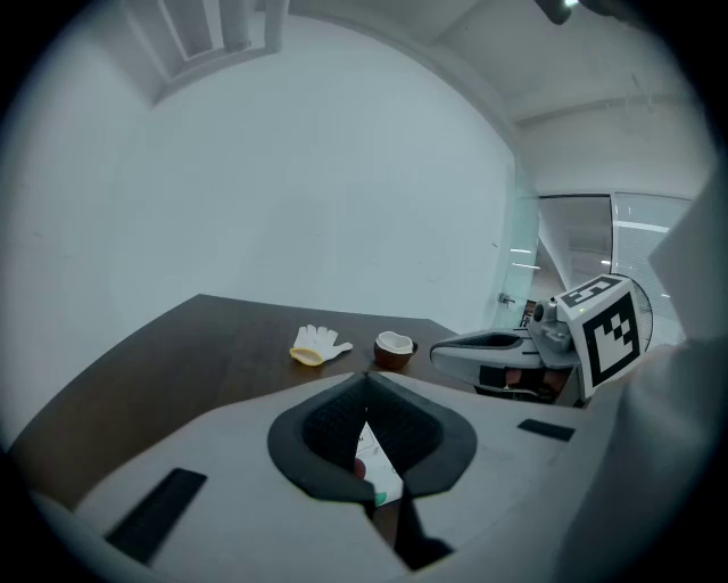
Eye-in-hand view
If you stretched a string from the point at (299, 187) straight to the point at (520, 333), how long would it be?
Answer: Somewhere around 32.2in.
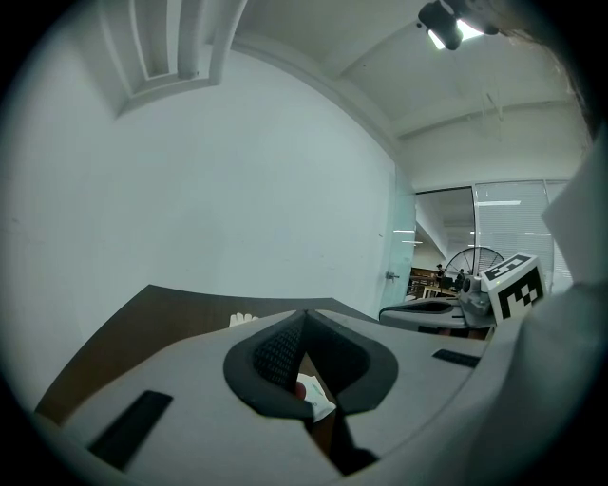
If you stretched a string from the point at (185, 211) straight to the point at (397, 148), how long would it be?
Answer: Somewhere around 134.4in.
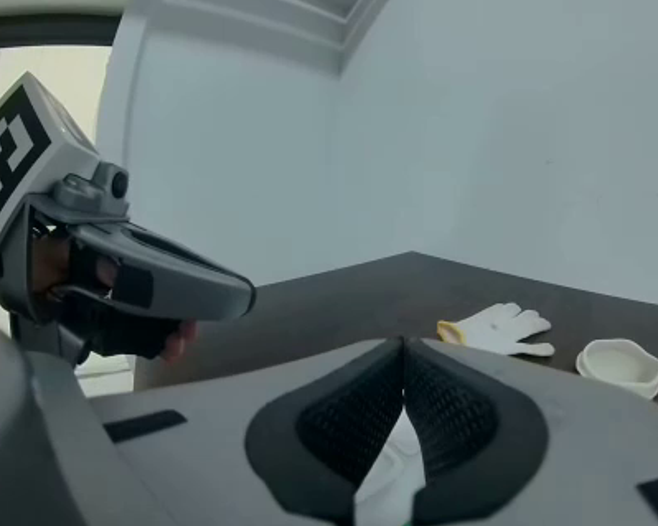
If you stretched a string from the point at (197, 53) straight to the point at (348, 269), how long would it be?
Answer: Somewhere around 44.2in.
